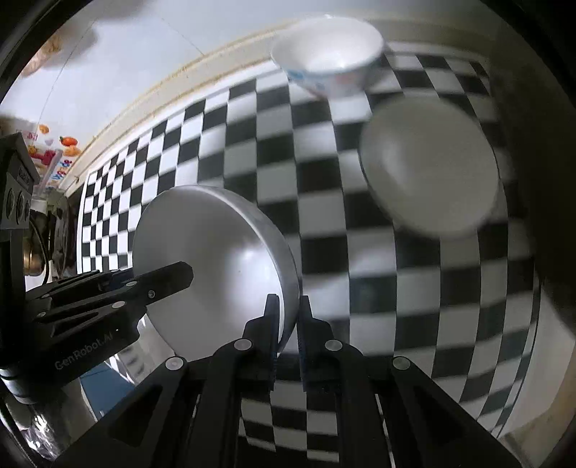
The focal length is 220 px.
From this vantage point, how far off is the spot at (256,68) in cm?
24.4 centimeters
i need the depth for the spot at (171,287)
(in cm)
14.4 centimeters
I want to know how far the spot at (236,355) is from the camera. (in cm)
7.0 centimeters
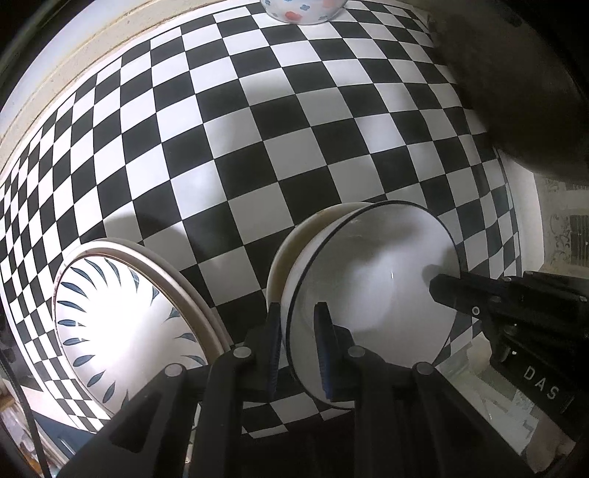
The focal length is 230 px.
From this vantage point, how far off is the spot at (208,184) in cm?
17.3 centimeters
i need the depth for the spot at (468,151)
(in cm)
20.4 centimeters
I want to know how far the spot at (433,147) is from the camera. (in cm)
19.7 centimeters
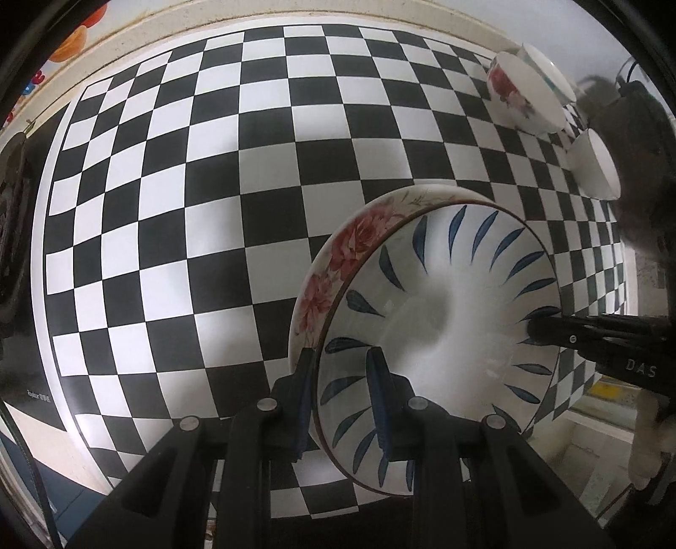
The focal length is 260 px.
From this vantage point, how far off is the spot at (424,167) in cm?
20.0 centimeters
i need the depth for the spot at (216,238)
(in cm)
16.8 centimeters
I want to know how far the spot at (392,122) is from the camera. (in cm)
19.6 centimeters
